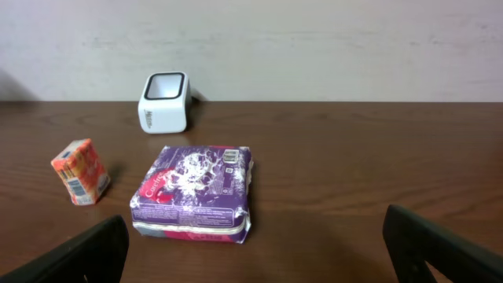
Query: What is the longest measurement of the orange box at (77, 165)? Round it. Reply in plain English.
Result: In real life, the orange box at (77, 165) is about 8 cm long.
